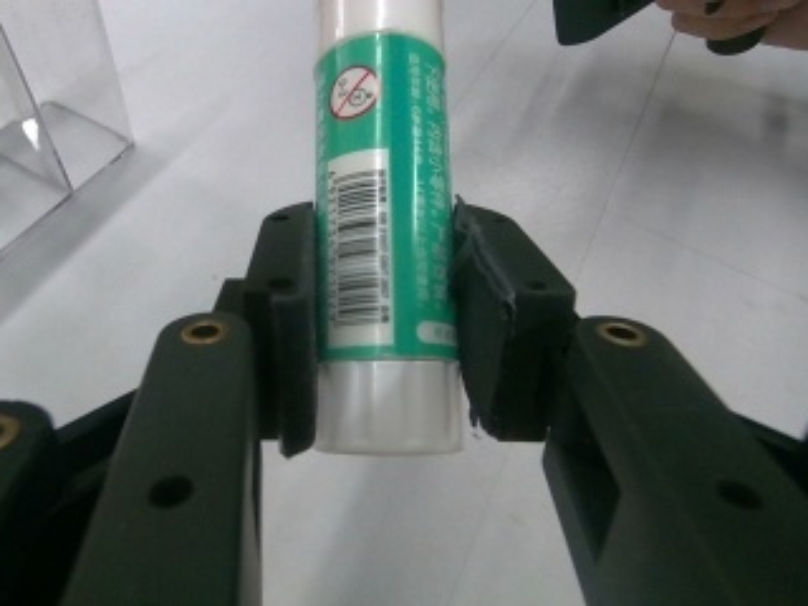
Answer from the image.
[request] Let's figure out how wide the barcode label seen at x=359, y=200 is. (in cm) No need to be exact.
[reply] 1 cm
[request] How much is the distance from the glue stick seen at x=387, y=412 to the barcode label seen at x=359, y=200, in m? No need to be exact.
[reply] 0.04 m
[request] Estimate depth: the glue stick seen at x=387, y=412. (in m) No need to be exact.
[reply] 0.09 m
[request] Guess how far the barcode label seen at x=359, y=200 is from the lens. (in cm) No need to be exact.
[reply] 10 cm
